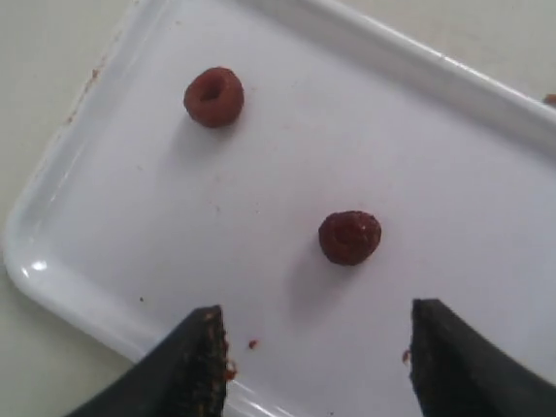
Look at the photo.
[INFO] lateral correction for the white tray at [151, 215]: Left.
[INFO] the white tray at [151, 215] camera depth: 239 millimeters.
